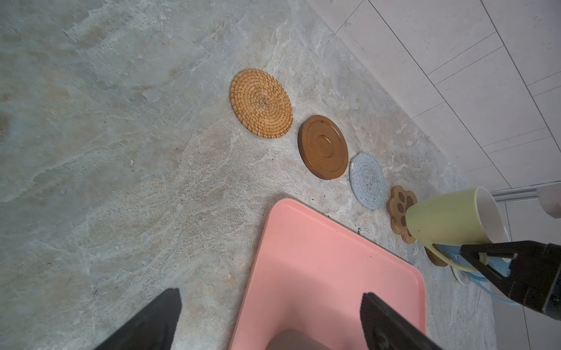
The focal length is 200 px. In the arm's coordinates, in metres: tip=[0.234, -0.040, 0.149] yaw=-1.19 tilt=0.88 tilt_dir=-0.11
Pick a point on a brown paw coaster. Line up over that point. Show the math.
Brown paw coaster: pixel (401, 206)
Going straight down, the gripper lands at: (203, 270)
Error right in the image ≈ 0.406 m
Error up in the image ≈ 0.099 m
Image right, in the arm's axes = (cos(yaw), sin(yaw)) = (cos(-1.19), sin(-1.19)) = (0.372, -0.928)
Image up, in the arm's axes = (-sin(yaw), cos(yaw)) = (0.928, 0.372)
Move = error right × image right + error up × image up = 0.406 × (0.372, -0.928) + 0.099 × (0.928, 0.372) = (0.243, -0.340) m
Goal = tip + move = (0.234, -0.040) + (0.243, -0.340) = (0.477, -0.380) m
Length of the move = √(0.243² + (-0.340)²) = 0.418 m
Lined up already (within 0.02 m)? 0.418 ≥ 0.02, so no
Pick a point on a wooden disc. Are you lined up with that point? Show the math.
Wooden disc: pixel (323, 148)
Going straight down, the gripper lands at: (203, 270)
Error right in the image ≈ 0.184 m
Error up in the image ≈ 0.176 m
Image right, in the arm's axes = (cos(yaw), sin(yaw)) = (cos(-1.19), sin(-1.19)) = (0.372, -0.928)
Image up, in the arm's axes = (-sin(yaw), cos(yaw)) = (0.928, 0.372)
Move = error right × image right + error up × image up = 0.184 × (0.372, -0.928) + 0.176 × (0.928, 0.372) = (0.232, -0.105) m
Goal = tip + move = (0.234, -0.040) + (0.232, -0.105) = (0.466, -0.145) m
Length of the move = √(0.232² + (-0.105)²) = 0.255 m
Lined up (within 0.02 m)? 0.255 ≥ 0.02, so no
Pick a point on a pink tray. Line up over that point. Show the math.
Pink tray: pixel (304, 257)
Going straight down, the gripper lands at: (203, 270)
Error right in the image ≈ 0.138 m
Error up in the image ≈ 0.007 m
Image right, in the arm's axes = (cos(yaw), sin(yaw)) = (cos(-1.19), sin(-1.19)) = (0.372, -0.928)
Image up, in the arm's axes = (-sin(yaw), cos(yaw)) = (0.928, 0.372)
Move = error right × image right + error up × image up = 0.138 × (0.372, -0.928) + 0.007 × (0.928, 0.372) = (0.058, -0.125) m
Goal = tip + move = (0.234, -0.040) + (0.058, -0.125) = (0.292, -0.165) m
Length of the move = √(0.058² + (-0.125)²) = 0.138 m
Lined up already (within 0.02 m)? 0.138 ≥ 0.02, so no
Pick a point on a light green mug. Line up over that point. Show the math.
Light green mug: pixel (449, 221)
Going straight down, the gripper lands at: (203, 270)
Error right in the image ≈ 0.365 m
Error up in the image ≈ 0.059 m
Image right, in the arm's axes = (cos(yaw), sin(yaw)) = (cos(-1.19), sin(-1.19)) = (0.372, -0.928)
Image up, in the arm's axes = (-sin(yaw), cos(yaw)) = (0.928, 0.372)
Move = error right × image right + error up × image up = 0.365 × (0.372, -0.928) + 0.059 × (0.928, 0.372) = (0.191, -0.317) m
Goal = tip + move = (0.234, -0.040) + (0.191, -0.317) = (0.425, -0.357) m
Length of the move = √(0.191² + (-0.317)²) = 0.370 m
Lined up already (within 0.02 m)? 0.370 ≥ 0.02, so no
